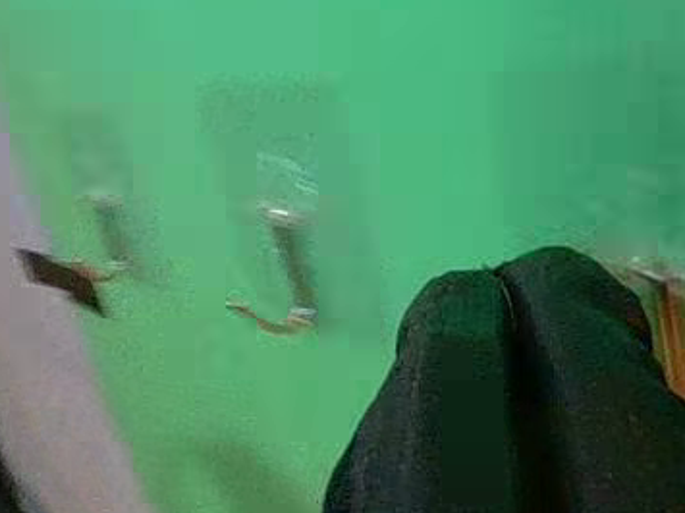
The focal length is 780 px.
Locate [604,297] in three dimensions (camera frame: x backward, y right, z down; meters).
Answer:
(-0.090, 0.031, 0.005)

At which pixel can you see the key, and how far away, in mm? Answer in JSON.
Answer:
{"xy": [674, 338], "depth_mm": 101}

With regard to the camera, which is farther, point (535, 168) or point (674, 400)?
point (535, 168)

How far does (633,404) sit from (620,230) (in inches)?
1.51

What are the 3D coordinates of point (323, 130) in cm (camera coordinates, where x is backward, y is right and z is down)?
(-14.6, -0.3, -2.4)

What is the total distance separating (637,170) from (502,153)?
23 mm

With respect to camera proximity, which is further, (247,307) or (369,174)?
(247,307)

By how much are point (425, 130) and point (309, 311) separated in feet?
0.211

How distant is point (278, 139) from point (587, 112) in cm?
7.7

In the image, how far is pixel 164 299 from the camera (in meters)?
0.245

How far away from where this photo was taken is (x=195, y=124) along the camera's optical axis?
185 mm

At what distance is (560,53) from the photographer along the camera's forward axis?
3.84 inches

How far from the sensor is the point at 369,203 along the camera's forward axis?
14.3cm

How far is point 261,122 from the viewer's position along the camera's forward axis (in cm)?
16.3

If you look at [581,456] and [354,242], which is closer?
[581,456]

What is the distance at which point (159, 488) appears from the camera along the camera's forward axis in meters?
0.339

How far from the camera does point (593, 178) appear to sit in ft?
0.330

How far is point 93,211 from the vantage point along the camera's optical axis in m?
0.265
